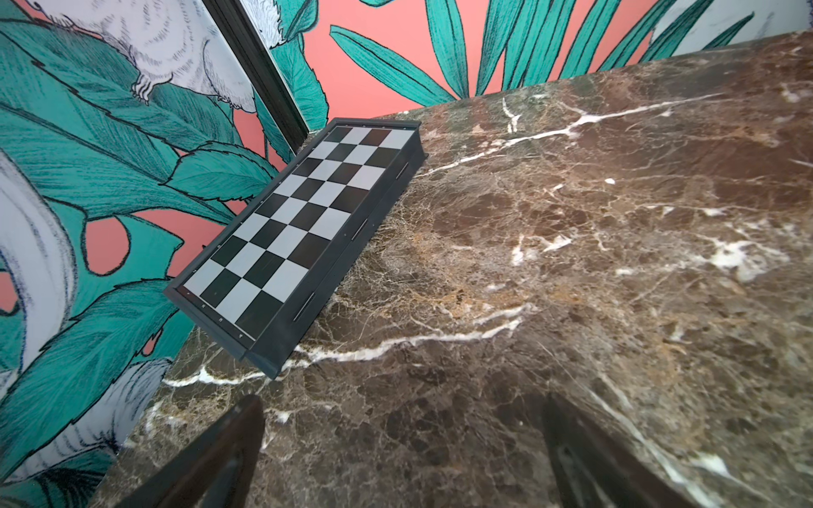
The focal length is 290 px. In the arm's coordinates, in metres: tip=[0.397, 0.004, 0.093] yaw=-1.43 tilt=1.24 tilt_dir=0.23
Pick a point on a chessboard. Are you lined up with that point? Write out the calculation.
Chessboard: pixel (303, 229)
Spot straight below the gripper: (440, 453)
Error right in the picture ≈ -0.093 m
Error up in the picture ≈ 0.147 m
Picture right, in the arm's axes = (cos(yaw), sin(yaw)) = (cos(-1.43), sin(-1.43)) = (0.140, -0.990)
Picture up, in the arm's axes = (-sin(yaw), cos(yaw)) = (0.990, 0.140)
Move = error right × picture right + error up × picture up = -0.093 × (0.140, -0.990) + 0.147 × (0.990, 0.140) = (0.133, 0.113) m
New position = tip + move = (0.397, 0.004) + (0.133, 0.113) = (0.530, 0.117) m
Length of the move = √(0.133² + 0.113²) = 0.175 m
Lined up (within 0.02 m)? 0.175 ≥ 0.02, so no
